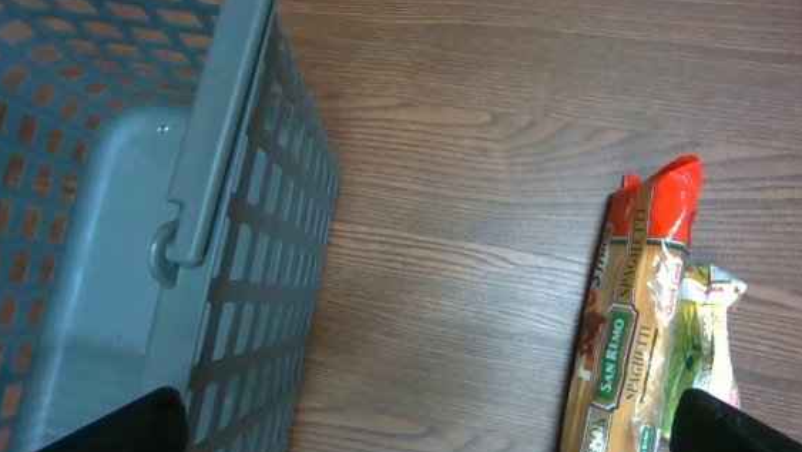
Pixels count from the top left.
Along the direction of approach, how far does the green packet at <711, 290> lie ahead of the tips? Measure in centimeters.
Roughly 22.6 centimeters

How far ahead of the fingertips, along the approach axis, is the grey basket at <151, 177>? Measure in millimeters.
Roughly 358 millimeters

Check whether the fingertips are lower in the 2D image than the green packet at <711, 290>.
Yes

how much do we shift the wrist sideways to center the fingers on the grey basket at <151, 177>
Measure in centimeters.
26.1 centimeters to the left

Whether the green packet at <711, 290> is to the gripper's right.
Yes

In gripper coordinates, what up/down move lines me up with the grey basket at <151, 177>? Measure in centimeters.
6.0 centimeters down

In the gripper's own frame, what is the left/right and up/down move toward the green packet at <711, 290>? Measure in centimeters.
21.8 centimeters to the right; 10.6 centimeters down

